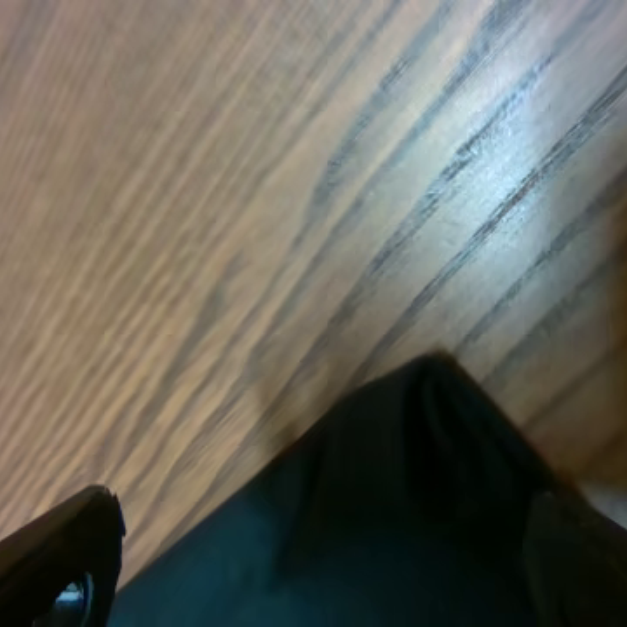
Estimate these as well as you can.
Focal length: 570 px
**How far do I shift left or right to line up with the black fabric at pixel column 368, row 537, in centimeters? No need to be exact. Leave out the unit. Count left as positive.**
-1

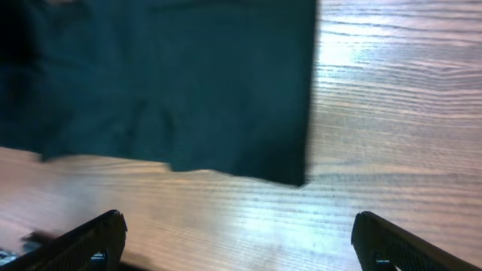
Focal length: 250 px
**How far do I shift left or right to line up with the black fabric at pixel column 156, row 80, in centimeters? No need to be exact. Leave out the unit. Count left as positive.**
+10

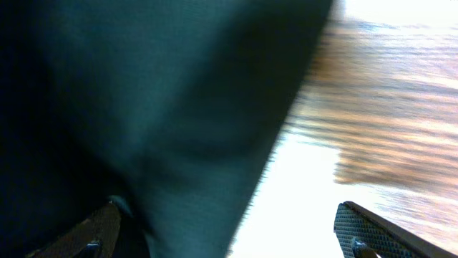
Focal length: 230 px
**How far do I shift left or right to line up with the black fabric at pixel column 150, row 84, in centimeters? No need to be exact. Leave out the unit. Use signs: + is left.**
+4

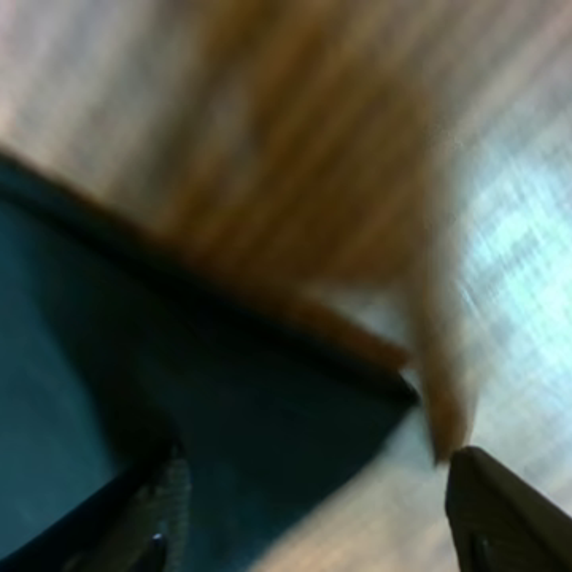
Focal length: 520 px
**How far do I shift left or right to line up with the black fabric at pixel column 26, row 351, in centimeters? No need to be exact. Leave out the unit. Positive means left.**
+5

